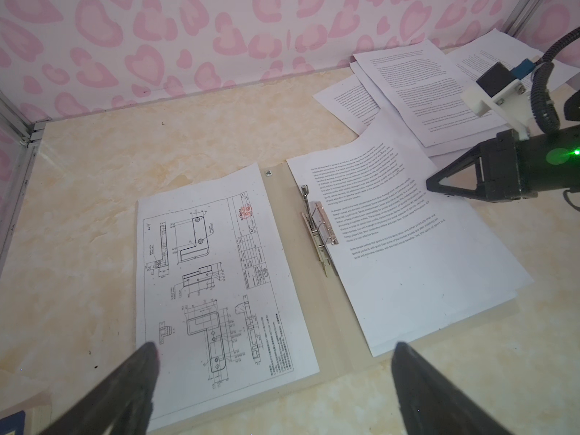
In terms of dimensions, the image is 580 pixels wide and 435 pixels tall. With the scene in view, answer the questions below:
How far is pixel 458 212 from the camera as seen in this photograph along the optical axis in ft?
1.317

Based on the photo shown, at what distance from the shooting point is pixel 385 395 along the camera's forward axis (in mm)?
283

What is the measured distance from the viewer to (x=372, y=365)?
0.971ft

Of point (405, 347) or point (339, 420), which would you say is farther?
point (339, 420)

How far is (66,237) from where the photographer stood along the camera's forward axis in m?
0.356

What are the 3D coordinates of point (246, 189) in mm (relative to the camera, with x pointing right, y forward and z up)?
(-75, 407, 45)

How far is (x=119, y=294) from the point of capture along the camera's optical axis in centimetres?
32.0

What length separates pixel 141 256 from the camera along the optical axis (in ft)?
1.133

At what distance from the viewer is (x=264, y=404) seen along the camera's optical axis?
0.272 meters

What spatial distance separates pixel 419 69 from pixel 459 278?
1.540ft

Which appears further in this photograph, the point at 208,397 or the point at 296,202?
the point at 296,202

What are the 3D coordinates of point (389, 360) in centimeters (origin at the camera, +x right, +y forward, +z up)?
(11.7, 30.0, -15.9)

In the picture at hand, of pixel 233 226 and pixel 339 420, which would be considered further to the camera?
pixel 233 226

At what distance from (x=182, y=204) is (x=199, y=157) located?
0.100 metres

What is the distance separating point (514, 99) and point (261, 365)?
407 millimetres

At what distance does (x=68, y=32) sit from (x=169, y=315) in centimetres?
49.9

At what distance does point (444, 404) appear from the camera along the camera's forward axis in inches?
2.73
